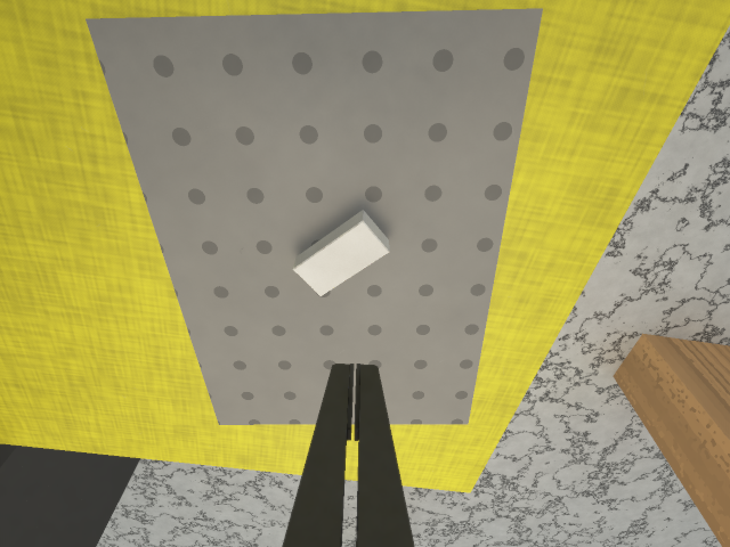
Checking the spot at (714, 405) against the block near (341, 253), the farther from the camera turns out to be the spot at (714, 405).
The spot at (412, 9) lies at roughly 21cm from the camera.
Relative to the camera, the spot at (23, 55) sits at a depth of 22cm.
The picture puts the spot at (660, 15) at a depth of 21cm.
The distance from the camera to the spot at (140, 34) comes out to 22cm.
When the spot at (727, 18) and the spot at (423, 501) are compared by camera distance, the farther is the spot at (423, 501).
